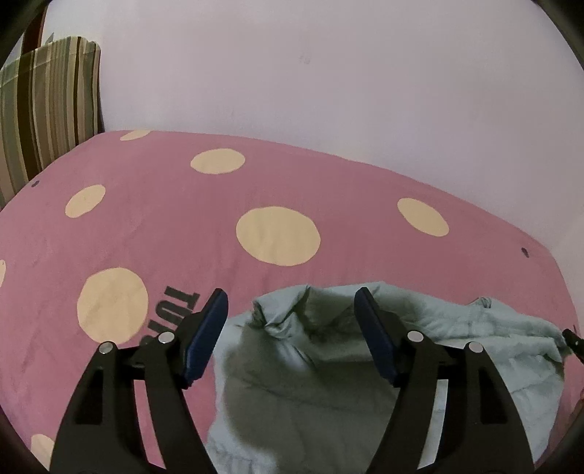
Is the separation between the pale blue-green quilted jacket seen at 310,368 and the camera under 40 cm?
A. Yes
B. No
A
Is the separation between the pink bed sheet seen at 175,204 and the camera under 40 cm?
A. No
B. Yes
B
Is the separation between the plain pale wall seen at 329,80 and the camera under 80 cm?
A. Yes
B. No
A
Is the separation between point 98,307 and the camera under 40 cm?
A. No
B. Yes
B
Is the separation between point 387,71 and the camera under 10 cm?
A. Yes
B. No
B
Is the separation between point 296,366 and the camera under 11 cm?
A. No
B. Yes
A
